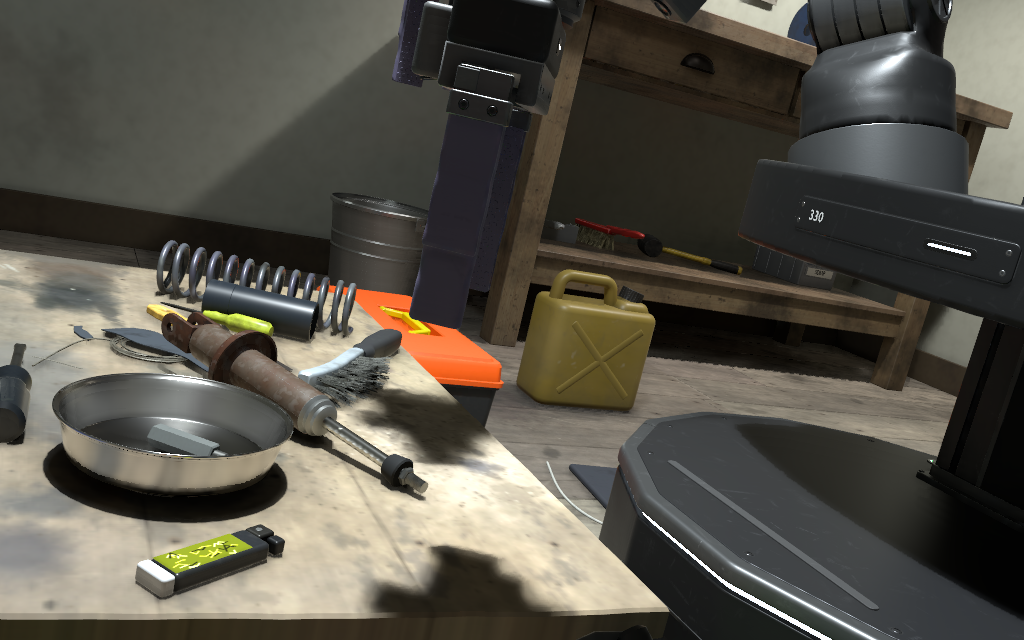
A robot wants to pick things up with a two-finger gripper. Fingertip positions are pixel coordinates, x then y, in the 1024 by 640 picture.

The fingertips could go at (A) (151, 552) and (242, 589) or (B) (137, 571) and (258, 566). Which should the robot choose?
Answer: A

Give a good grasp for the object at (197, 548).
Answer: [[176, 543], [247, 588]]

